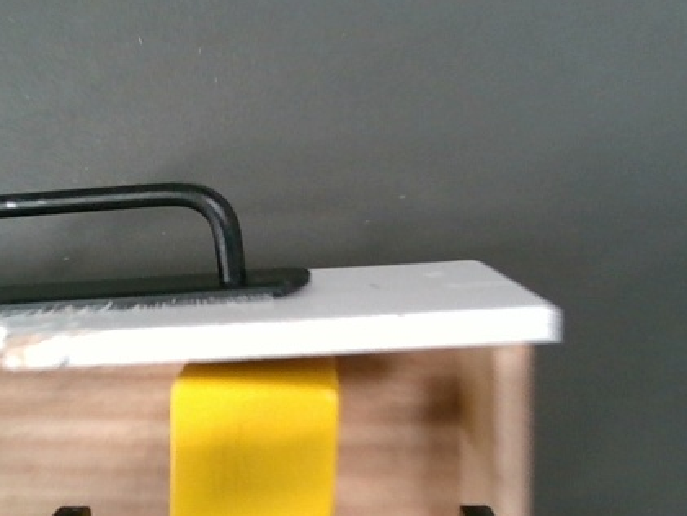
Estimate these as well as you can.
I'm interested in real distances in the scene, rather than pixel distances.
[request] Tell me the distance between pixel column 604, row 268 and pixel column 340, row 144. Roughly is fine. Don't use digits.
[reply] sixteen centimetres
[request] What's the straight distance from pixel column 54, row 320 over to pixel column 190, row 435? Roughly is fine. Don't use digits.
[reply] five centimetres
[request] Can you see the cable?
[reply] no
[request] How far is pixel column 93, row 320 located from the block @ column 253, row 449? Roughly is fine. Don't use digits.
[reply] six centimetres
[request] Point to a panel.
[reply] column 266, row 322
